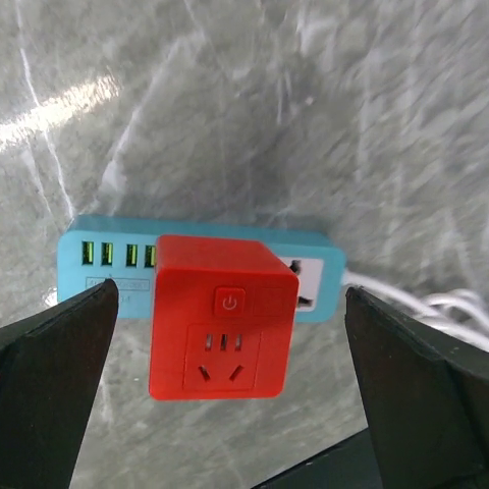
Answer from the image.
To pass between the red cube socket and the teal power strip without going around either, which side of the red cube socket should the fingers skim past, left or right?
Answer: left
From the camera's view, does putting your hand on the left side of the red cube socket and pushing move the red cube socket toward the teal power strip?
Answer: no
